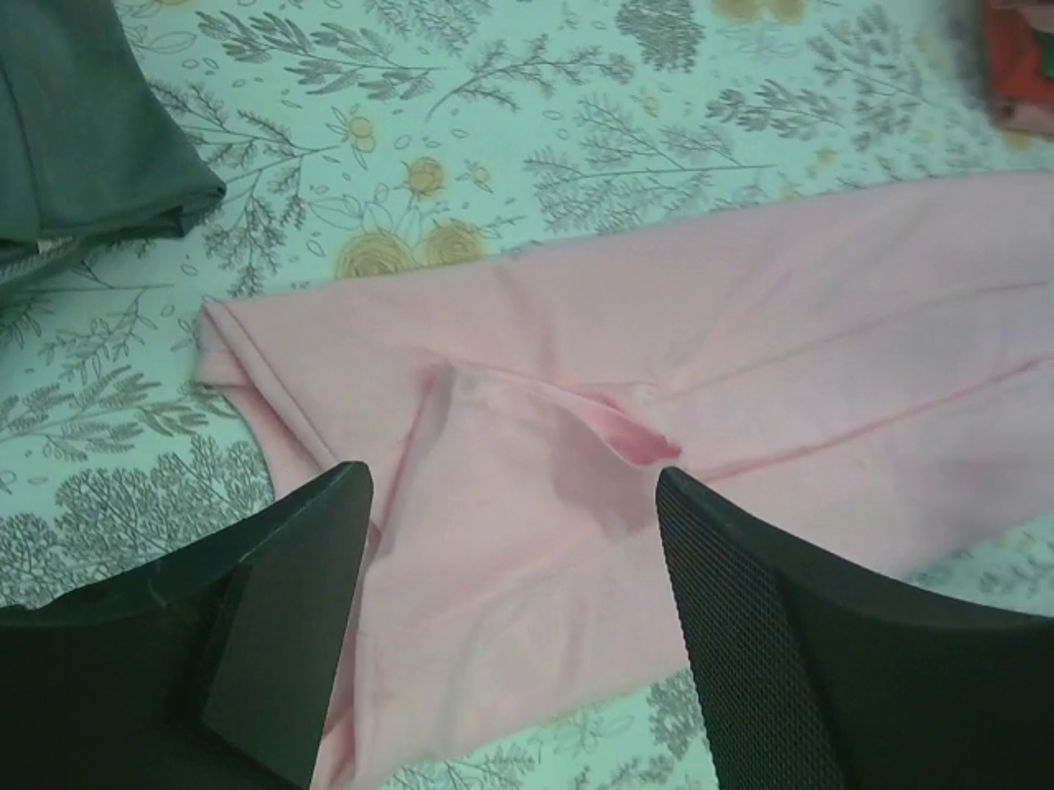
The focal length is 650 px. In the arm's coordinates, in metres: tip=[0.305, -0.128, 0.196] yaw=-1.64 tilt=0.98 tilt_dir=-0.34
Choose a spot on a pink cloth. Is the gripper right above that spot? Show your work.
Pink cloth: at (835, 354)
Going straight down, the gripper lands at: (379, 455)
Offset right in the image ≈ 0.290 m
Offset up in the image ≈ 0.062 m
Image right, in the arm's axes = (cos(yaw), sin(yaw)) = (cos(-1.64), sin(-1.64)) = (-0.069, -0.998)
Image up, in the arm's axes = (-sin(yaw), cos(yaw)) = (0.998, -0.069)
Move = offset right × image right + offset up × image up = 0.290 × (-0.069, -0.998) + 0.062 × (0.998, -0.069) = (0.042, -0.294) m
New position = tip + move = (0.305, -0.128) + (0.042, -0.294) = (0.347, -0.422) m
Length of the move = √(0.042² + (-0.294)²) = 0.297 m
Lined up (within 0.02 m)? 0.297 ≥ 0.02, so no
